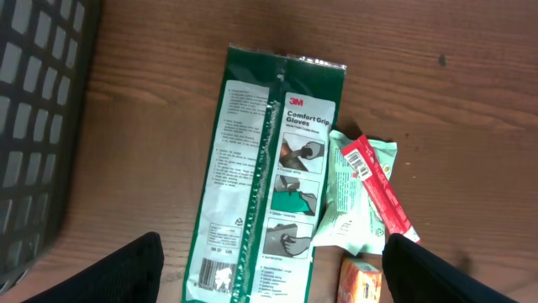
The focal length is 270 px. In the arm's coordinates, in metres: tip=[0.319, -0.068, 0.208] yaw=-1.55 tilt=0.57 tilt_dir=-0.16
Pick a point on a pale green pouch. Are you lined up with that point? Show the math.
Pale green pouch: at (351, 226)
Going straight down, the gripper lands at: (248, 202)
Gap right in the picture ≈ 0.108 m
Gap up in the picture ≈ -0.024 m
Picture right, in the arm's axes = (cos(yaw), sin(yaw)) = (cos(-1.55), sin(-1.55)) = (0.021, -1.000)
Picture up, in the arm's axes = (-sin(yaw), cos(yaw)) = (1.000, 0.021)
Move = gap right · picture right + gap up · picture up = 0.108 · (0.021, -1.000) + (-0.024) · (1.000, 0.021) = (-0.022, -0.109) m
Target = tip + move = (0.319, -0.068) + (-0.022, -0.109) = (0.297, -0.177) m
Distance to move = √((-0.022)² + (-0.109)²) = 0.111 m
Lined up (within 0.02 m)? 0.111 ≥ 0.02, so no
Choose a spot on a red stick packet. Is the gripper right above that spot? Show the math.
Red stick packet: at (359, 155)
Going straight down, the gripper lands at: (248, 202)
Gap right in the picture ≈ 0.114 m
Gap up in the picture ≈ 0.051 m
Picture right, in the arm's axes = (cos(yaw), sin(yaw)) = (cos(-1.55), sin(-1.55)) = (0.021, -1.000)
Picture up, in the arm's axes = (-sin(yaw), cos(yaw)) = (1.000, 0.021)
Move = gap right · picture right + gap up · picture up = 0.114 · (0.021, -1.000) + 0.051 · (1.000, 0.021) = (0.053, -0.113) m
Target = tip + move = (0.319, -0.068) + (0.053, -0.113) = (0.372, -0.181) m
Distance to move = √(0.053² + (-0.113)²) = 0.125 m
Lined up (within 0.02 m)? 0.125 ≥ 0.02, so no
